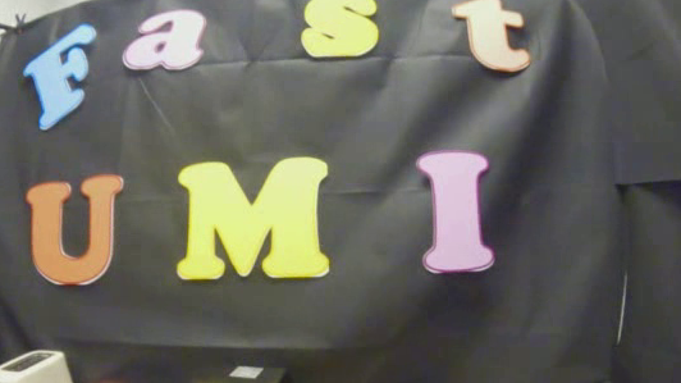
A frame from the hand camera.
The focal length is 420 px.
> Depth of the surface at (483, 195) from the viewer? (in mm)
Approximately 911 mm.
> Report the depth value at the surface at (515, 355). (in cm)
Roughly 83.9 cm from the viewpoint.
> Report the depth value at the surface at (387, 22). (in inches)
Somewhere near 40.7 in.
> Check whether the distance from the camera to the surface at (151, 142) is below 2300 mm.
Yes
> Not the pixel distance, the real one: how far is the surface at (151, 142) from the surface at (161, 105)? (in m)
Roughly 0.121 m in a straight line.
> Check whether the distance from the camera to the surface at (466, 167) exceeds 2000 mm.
No
